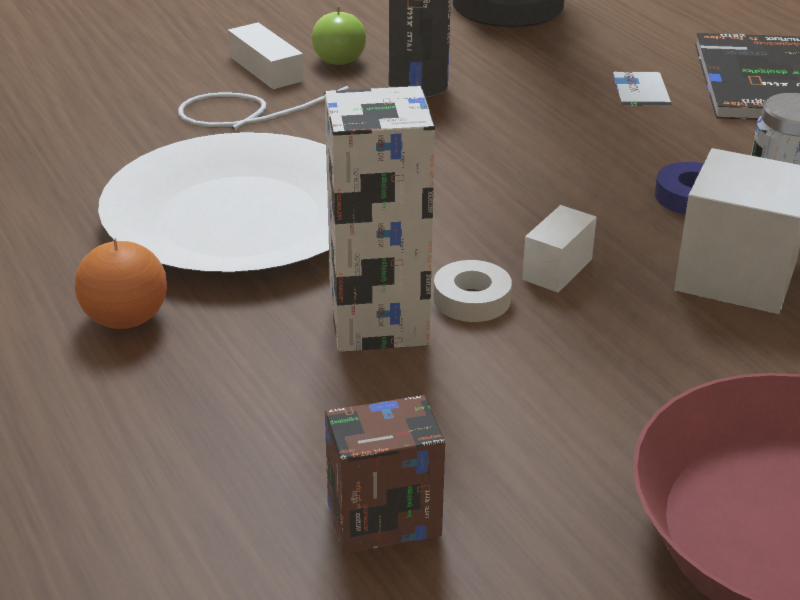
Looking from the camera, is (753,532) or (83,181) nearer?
(753,532)

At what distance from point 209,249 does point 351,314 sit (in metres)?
0.199

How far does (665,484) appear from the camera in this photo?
0.910 m

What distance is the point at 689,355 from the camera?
3.450 ft

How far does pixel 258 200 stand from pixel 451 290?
24.8cm

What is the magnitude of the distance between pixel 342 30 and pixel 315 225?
35.1cm

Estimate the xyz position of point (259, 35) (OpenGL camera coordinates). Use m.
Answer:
(-0.160, 0.301, -1.488)

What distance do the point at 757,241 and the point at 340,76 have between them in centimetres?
58.2

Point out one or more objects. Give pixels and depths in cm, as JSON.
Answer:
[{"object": "box", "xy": [384, 473], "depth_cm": 83.6}]

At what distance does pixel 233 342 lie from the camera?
1061 mm

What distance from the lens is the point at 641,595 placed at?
840 mm

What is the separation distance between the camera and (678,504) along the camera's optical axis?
0.904 meters

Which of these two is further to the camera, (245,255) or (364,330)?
(245,255)

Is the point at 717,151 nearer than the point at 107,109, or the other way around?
the point at 717,151

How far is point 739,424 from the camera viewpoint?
3.139 feet

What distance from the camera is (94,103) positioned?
141.8 cm

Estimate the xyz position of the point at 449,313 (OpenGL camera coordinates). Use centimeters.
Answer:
(4.1, -1.1, -109.1)

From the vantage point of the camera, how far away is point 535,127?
4.523 ft
